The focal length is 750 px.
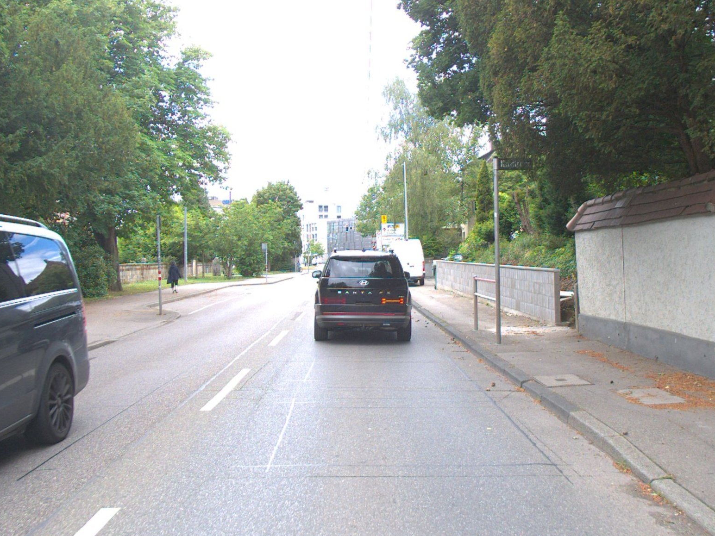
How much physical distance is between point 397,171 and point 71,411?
55.7m

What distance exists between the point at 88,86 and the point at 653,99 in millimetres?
18930

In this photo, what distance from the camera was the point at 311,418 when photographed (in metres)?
7.01

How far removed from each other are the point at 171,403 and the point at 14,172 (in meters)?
15.2

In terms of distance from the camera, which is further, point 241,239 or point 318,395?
point 241,239

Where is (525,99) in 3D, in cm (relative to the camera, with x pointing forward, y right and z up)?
(877, 198, 189)

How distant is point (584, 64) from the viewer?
288 inches

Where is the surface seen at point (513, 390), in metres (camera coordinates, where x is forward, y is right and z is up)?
(8.47, 1.77, -1.33)

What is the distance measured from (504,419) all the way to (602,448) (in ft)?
4.04

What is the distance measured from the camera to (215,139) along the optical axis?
42221 mm

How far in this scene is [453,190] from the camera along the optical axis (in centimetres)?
6325

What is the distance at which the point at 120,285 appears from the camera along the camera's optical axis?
132 feet

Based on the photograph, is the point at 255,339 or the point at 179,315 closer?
the point at 255,339

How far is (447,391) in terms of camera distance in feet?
27.4

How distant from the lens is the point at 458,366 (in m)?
10.4

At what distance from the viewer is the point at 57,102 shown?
21547 mm

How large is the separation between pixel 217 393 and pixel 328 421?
189cm

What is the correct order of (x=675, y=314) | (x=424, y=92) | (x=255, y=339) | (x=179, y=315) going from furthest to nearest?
1. (x=179, y=315)
2. (x=424, y=92)
3. (x=255, y=339)
4. (x=675, y=314)

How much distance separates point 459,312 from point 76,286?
13385 mm

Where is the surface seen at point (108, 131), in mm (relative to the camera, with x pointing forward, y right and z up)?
(23014, -7620, 3986)

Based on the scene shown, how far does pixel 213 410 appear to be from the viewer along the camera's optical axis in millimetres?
7339

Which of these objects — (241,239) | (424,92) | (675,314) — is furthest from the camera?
(241,239)

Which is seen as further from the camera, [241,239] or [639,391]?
[241,239]
